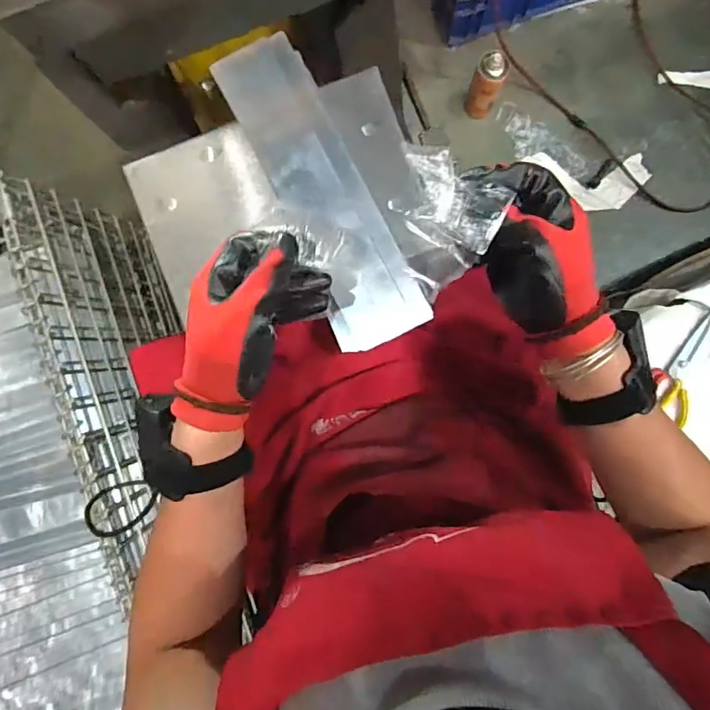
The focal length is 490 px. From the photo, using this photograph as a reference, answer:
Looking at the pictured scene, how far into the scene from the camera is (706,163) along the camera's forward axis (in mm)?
1174

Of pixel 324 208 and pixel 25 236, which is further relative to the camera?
pixel 25 236

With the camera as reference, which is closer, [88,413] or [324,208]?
[324,208]

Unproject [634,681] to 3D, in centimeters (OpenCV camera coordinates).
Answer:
(12.2, 14.1, 20.9)

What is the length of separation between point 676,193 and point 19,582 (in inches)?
69.16

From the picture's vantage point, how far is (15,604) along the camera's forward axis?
3.291 feet

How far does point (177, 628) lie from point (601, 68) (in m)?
1.383

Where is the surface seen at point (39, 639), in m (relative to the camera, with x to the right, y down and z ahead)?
(-0.622, 0.565, 1.025)

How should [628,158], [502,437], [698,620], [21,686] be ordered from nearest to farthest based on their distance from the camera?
1. [698,620]
2. [502,437]
3. [21,686]
4. [628,158]

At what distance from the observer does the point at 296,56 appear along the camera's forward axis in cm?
54.6

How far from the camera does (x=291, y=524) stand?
0.484 m

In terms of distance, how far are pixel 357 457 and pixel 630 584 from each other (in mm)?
298

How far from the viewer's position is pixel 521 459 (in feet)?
1.506

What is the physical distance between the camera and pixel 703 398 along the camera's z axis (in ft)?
2.579

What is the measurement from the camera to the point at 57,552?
109.9 cm

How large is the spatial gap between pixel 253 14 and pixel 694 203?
1154 mm

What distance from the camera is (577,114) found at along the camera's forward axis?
1.178 metres

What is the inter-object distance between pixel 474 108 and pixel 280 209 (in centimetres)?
79.9

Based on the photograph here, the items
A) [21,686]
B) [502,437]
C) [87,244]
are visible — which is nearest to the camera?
[502,437]

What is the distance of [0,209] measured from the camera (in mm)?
666

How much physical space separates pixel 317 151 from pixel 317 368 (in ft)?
0.861

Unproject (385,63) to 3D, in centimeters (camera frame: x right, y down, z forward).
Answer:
(5.3, -47.0, 78.6)
